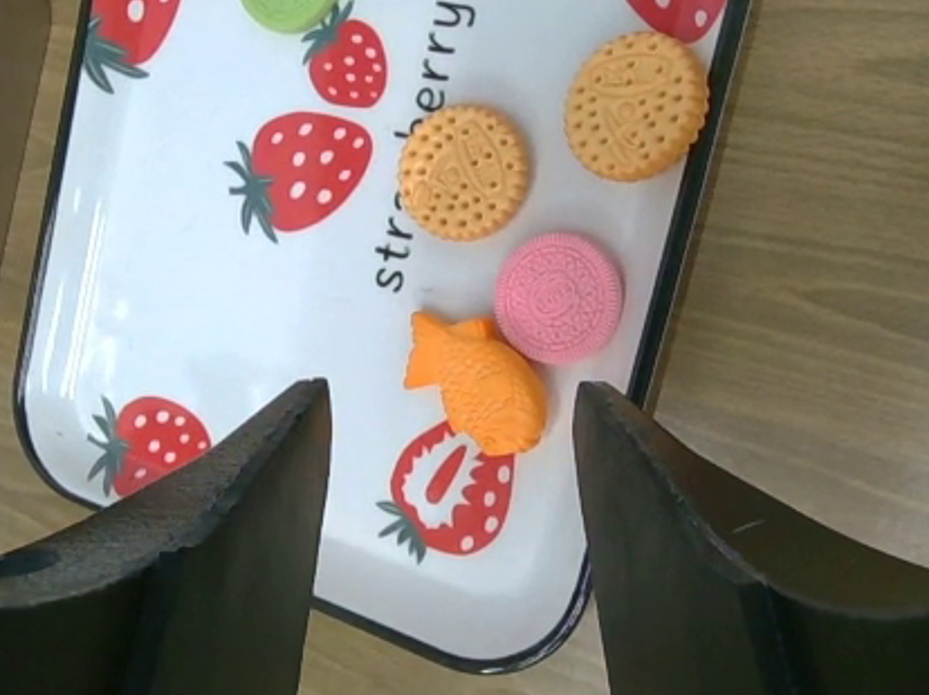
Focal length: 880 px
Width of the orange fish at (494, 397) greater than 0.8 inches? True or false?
true
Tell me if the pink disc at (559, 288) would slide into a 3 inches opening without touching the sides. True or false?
true
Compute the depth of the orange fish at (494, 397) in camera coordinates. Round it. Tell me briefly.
About 12 inches.
